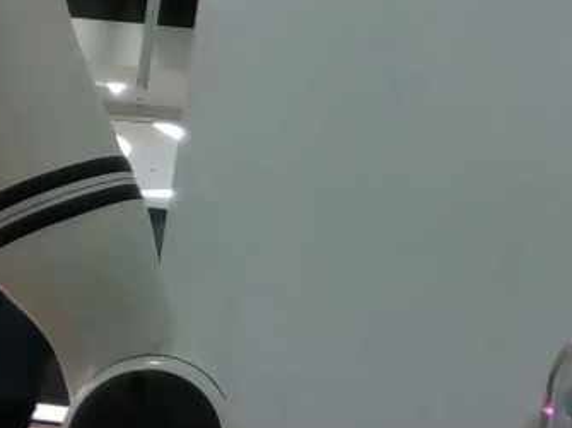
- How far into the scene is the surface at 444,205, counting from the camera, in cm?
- around 75.6 cm
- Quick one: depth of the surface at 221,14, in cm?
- around 81.0 cm
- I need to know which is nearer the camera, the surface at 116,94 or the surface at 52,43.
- the surface at 52,43
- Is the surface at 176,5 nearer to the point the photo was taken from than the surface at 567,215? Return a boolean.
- false
